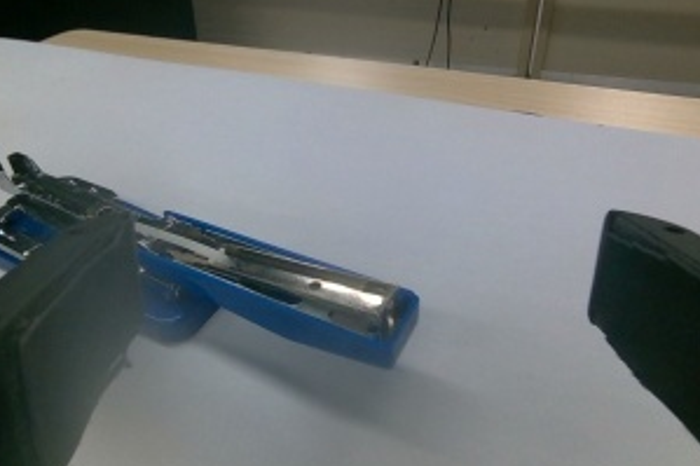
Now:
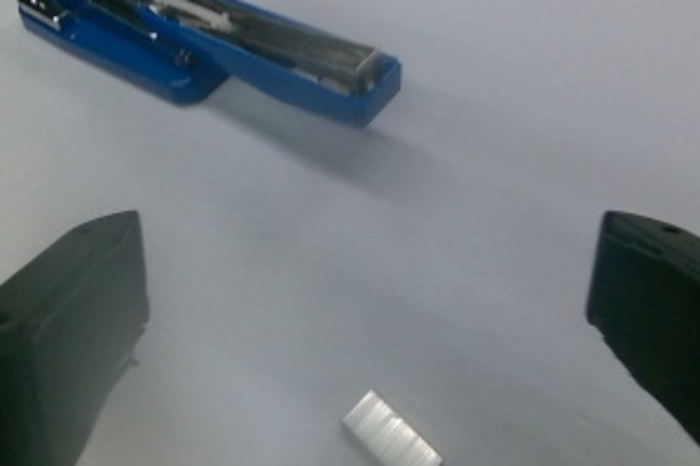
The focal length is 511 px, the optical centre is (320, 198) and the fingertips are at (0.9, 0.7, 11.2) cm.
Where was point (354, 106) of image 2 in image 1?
[376, 346]
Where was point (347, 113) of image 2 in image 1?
[367, 353]
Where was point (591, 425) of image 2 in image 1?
out of view
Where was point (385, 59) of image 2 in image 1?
[402, 293]
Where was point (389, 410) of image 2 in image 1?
out of view
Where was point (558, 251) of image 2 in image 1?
out of view
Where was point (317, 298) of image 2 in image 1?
out of view
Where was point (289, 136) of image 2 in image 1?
[292, 373]
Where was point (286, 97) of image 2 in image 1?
[293, 334]
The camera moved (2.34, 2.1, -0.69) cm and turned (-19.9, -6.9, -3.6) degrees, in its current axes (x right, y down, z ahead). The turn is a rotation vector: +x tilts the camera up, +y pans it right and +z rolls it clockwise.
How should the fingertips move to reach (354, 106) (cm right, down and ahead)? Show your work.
Same point in image 1: (376, 346)
Lens distortion: small
Without the rotation = (376, 346) rotated by (19.9, 6.9, 3.6) degrees = (433, 171)
Parallax in x = 433 − 354 = 79 px
Pixels from centre = 433 − 320 = 113 px
Depth = (focal length × move right − pixels from centre × move ahead) / parallax = (511 × 2.34 − 113 × (-0.69)) / 79 = (1195.74 − (-77.97)) / 79 = 1273.71 / 79 = 16.1 cm
Right of the camera = (x − centre x) × depth / focal length = (354 − 320) × 16.1 / 511 = 1.1 cm
Down from the camera = (y − centre y) × depth / focal length = (106 − 198) × 16.1 / 511 = -2.9 cm
From the fingertips = (right, down, depth) − fingertips = (1.1, -2.9, 16.1) − (0.9, 0.7, 11.2) = (0.2, -3.6, 4.9) cm
If I closed now, would that point be between the fingertips? no
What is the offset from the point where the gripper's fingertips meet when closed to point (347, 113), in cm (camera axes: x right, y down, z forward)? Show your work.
Same point in image 1: (367, 353)
Lens distortion: small
Without the rotation = (367, 353) rotated by (19.9, 6.9, 3.6) degrees = (423, 176)
Parallax in x = 423 − 347 = 76 px
Pixels from centre = 423 − 320 = 103 px
Depth = (focal length × move right − pixels from centre × move ahead) / parallax = (511 × 2.34 − 103 × (-0.69)) / 76 = (1195.74 − (-71.07)) / 76 = 1266.81 / 76 = 16.7 cm
Right of the camera = (x − centre x) × depth / focal length = (347 − 320) × 16.7 / 511 = 0.9 cm
Down from the camera = (y − centre y) × depth / focal length = (113 − 198) × 16.7 / 511 = -2.8 cm
From the fingertips = (right, down, depth) − fingertips = (0.9, -2.8, 16.7) − (0.9, 0.7, 11.2) = (0.0, -3.5, 5.5) cm
If I closed now, would that point be between the fingertips? no
